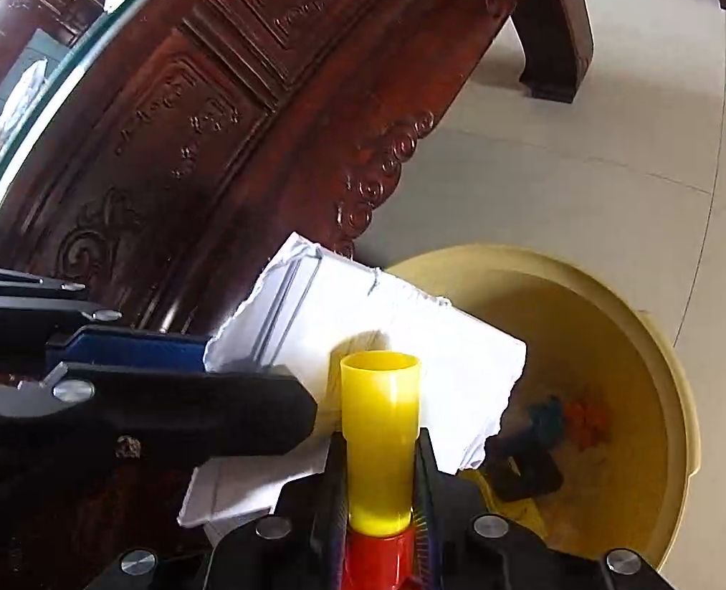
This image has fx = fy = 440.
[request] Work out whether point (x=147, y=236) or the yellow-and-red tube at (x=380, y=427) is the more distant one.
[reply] Point (x=147, y=236)
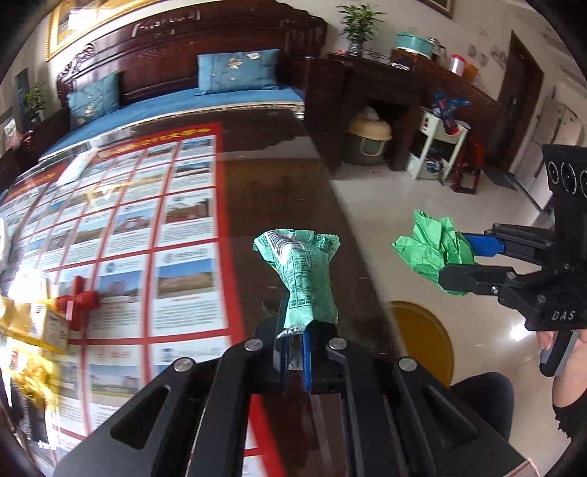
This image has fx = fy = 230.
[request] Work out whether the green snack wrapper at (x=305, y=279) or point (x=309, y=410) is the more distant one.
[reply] Point (x=309, y=410)
